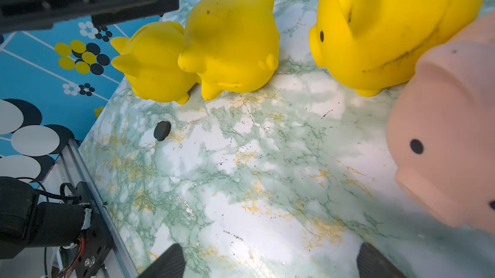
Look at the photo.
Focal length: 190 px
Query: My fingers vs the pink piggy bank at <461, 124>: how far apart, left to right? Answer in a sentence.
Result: The lateral offset of the pink piggy bank at <461, 124> from the gripper fingertips is 84 millimeters right.
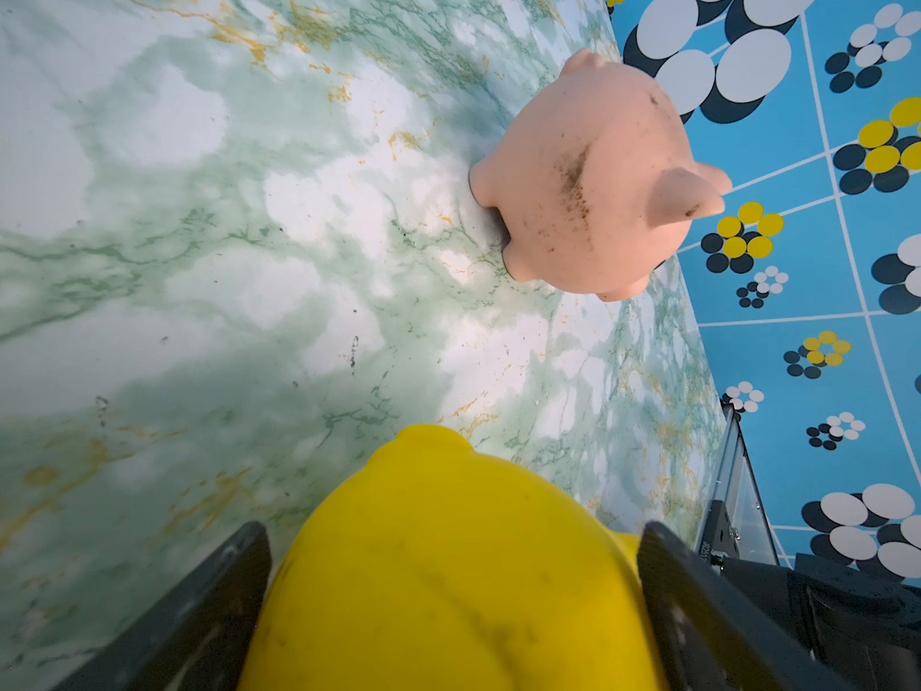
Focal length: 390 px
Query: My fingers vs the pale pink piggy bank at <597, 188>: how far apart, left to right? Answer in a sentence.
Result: The lateral offset of the pale pink piggy bank at <597, 188> from the gripper fingertips is 70 millimeters right.
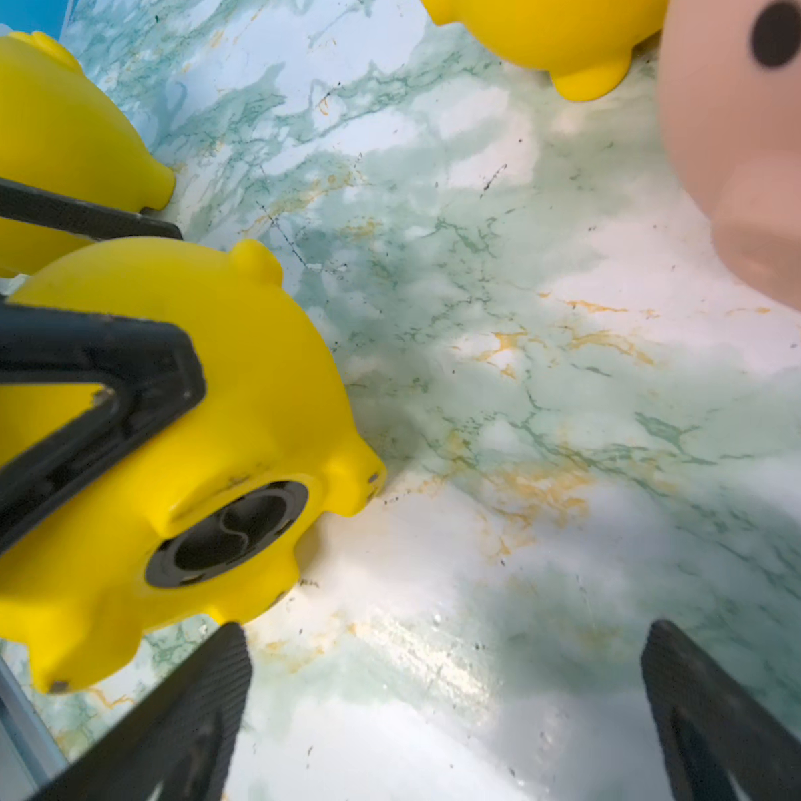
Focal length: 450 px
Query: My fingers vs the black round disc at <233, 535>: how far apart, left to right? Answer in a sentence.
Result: The lateral offset of the black round disc at <233, 535> from the gripper fingertips is 57 millimeters left.
